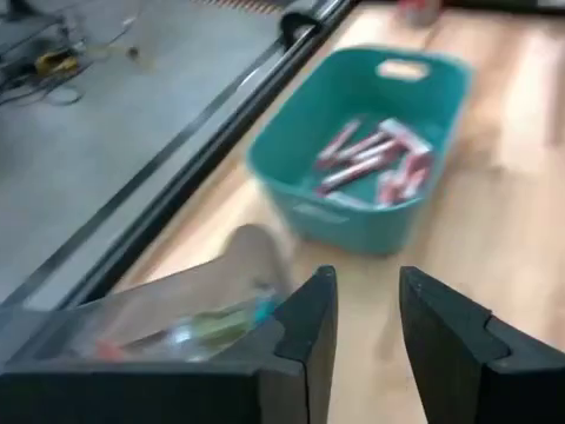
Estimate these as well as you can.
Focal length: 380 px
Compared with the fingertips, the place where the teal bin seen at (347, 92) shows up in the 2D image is higher.
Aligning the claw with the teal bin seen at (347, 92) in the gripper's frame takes 0.003 metres right and 0.040 metres up.
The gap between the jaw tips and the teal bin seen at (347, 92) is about 0.340 metres.
